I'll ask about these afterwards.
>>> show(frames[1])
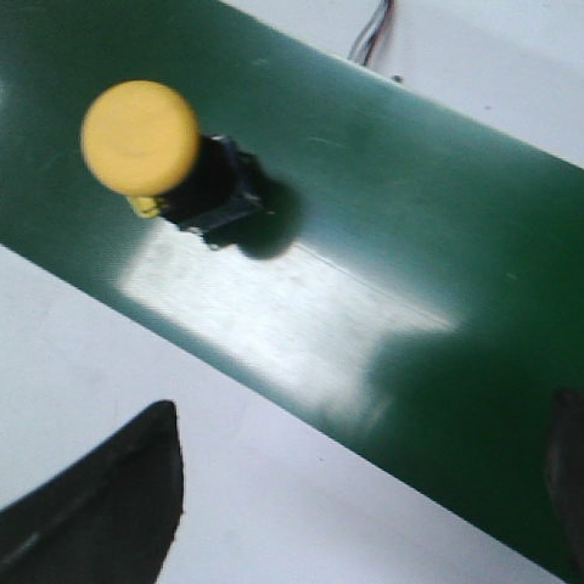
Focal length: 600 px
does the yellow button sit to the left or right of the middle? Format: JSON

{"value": "left"}

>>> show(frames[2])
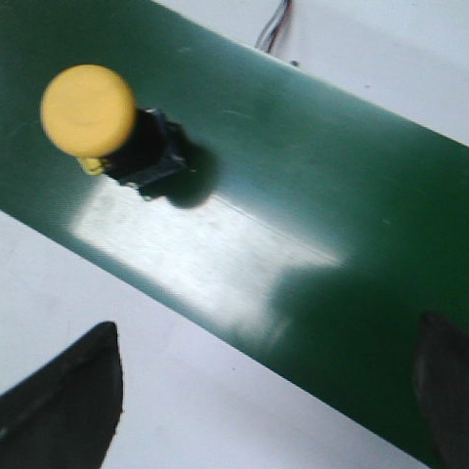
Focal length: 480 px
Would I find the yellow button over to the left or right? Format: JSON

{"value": "left"}

